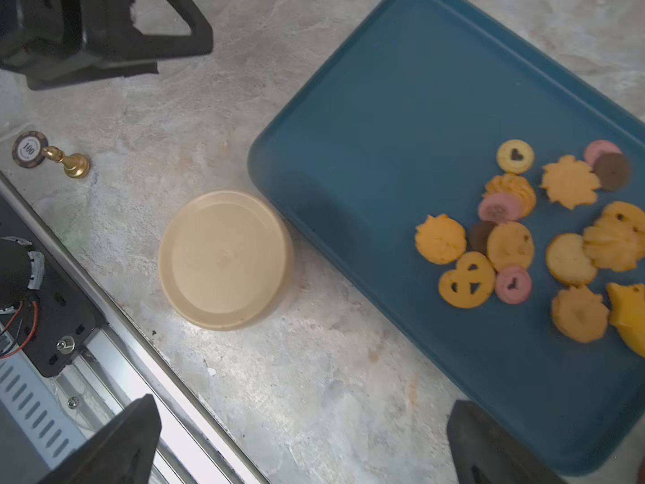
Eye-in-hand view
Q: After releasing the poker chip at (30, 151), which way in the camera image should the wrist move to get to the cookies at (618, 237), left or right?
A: Right
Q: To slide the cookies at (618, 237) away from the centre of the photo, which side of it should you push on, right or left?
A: Left
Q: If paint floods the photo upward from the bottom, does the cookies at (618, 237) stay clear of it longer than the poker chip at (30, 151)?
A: No
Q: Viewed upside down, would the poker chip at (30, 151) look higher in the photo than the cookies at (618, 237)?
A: No
